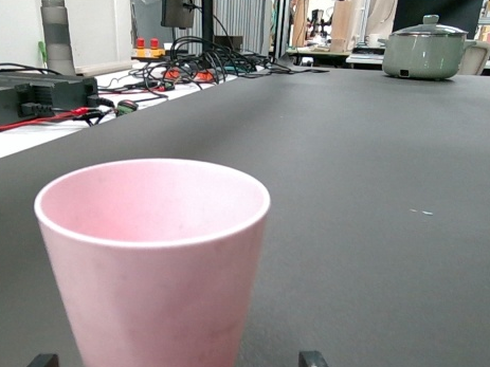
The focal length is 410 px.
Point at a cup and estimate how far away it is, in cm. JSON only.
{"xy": [155, 286], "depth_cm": 11.2}
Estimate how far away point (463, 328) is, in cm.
20.5
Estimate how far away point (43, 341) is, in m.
0.19
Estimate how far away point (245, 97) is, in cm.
89.8
